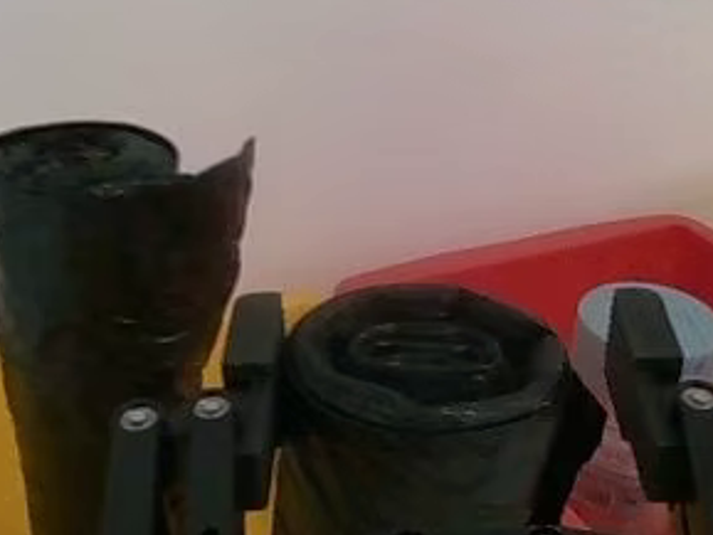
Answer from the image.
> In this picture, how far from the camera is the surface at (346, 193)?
I'd estimate 0.438 m.
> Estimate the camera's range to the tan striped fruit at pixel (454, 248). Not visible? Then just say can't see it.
can't see it
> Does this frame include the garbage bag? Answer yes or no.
Yes
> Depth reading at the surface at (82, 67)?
About 0.369 m from the camera.
